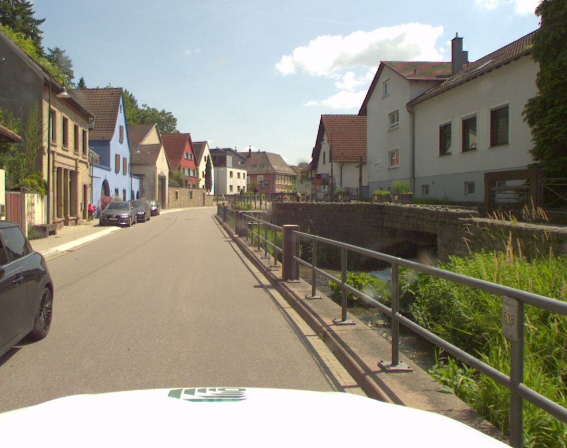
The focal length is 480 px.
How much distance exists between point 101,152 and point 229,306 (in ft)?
115

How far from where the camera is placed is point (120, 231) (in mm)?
22960

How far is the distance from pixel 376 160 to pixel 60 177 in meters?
24.2

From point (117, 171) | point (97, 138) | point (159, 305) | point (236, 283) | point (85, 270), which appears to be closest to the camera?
point (159, 305)

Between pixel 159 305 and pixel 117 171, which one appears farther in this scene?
pixel 117 171

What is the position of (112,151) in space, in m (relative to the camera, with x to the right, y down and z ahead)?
(-14.91, -6.11, 39.19)

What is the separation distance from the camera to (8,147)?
17943mm

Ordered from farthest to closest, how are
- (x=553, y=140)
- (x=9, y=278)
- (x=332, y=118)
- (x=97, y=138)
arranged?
1. (x=332, y=118)
2. (x=97, y=138)
3. (x=553, y=140)
4. (x=9, y=278)

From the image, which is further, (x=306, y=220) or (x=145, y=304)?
(x=306, y=220)

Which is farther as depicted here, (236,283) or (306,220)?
(306,220)

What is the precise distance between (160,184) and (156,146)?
466 cm

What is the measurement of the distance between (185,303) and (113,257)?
274 inches

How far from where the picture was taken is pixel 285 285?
363 inches

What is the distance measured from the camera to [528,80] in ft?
71.8

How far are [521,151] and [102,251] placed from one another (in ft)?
58.8

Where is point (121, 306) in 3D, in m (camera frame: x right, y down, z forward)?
(-2.54, 1.27, 7.13)

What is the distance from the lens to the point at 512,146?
23.1 metres

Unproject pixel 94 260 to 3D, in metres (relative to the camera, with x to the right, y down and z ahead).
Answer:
(-5.30, 1.01, 12.70)

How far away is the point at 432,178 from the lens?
30505 millimetres

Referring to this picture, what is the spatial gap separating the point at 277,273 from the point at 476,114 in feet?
61.9

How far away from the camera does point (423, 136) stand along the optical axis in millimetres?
31583

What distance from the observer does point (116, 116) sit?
133ft

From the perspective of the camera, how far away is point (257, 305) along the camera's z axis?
7.81 m
